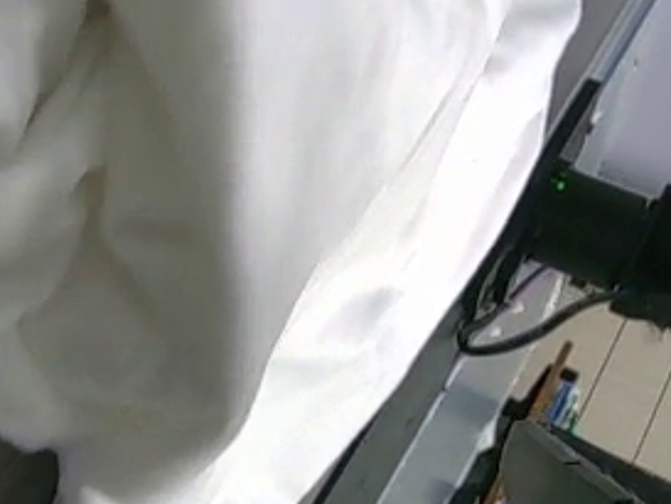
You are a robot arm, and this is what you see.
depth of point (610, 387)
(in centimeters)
Maybe 457.3 cm.

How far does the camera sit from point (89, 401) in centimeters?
Its depth is about 14.1 cm.

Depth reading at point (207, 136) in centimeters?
The depth is 11.1 cm.

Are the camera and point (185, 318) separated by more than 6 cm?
Yes.

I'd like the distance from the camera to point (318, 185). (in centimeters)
That's 13.3 cm.

